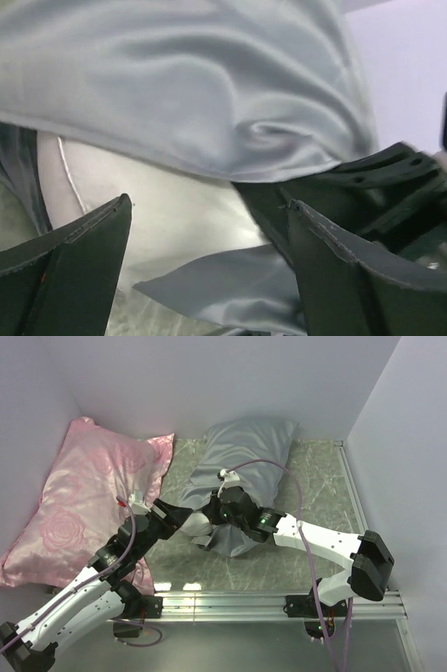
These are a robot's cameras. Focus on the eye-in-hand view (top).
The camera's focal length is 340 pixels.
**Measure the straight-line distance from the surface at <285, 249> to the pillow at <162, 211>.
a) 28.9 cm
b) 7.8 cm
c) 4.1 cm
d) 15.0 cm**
b

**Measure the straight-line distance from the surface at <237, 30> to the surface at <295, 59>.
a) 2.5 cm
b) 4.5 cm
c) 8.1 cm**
b

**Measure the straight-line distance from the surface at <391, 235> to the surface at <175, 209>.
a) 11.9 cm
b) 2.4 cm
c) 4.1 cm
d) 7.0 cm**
a

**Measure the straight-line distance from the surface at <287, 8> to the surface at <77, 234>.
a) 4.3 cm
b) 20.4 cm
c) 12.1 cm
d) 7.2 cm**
b

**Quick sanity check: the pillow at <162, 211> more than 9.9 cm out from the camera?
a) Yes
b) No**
a

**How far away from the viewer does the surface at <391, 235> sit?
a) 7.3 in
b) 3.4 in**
a

